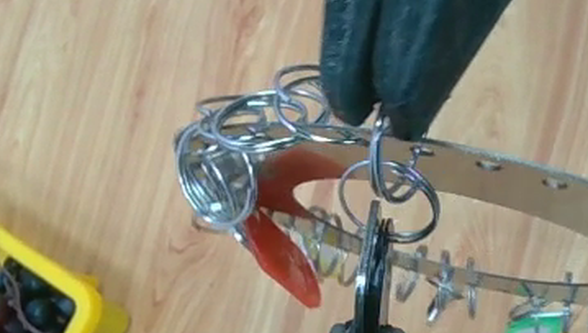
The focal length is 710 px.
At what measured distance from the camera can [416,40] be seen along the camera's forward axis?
86 mm

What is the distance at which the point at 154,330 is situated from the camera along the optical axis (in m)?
0.51

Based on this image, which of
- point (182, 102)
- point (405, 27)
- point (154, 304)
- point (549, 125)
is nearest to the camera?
point (405, 27)

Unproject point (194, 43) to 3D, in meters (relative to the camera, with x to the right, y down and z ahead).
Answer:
(-0.074, -0.092, 0.570)

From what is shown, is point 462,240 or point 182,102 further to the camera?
point 182,102

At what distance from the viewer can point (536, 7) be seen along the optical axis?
456mm

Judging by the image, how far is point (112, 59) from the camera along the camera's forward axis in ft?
1.98

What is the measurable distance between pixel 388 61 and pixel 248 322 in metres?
0.41

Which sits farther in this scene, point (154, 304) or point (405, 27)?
point (154, 304)

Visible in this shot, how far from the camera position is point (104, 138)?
583 mm

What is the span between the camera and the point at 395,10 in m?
0.09

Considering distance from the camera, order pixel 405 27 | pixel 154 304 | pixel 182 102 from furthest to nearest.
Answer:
pixel 182 102
pixel 154 304
pixel 405 27

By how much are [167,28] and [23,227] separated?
196 mm

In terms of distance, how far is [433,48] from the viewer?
0.283 feet

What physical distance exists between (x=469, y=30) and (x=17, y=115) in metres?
0.60

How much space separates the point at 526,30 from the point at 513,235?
0.14m

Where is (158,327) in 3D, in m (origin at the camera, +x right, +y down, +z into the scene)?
(-0.096, 0.115, 0.510)

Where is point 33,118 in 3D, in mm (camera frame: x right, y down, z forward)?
(-213, -37, 623)

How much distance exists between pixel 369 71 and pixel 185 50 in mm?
495

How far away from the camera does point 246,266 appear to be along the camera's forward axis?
1.618ft

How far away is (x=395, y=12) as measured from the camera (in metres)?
0.09

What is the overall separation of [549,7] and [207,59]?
25.3cm
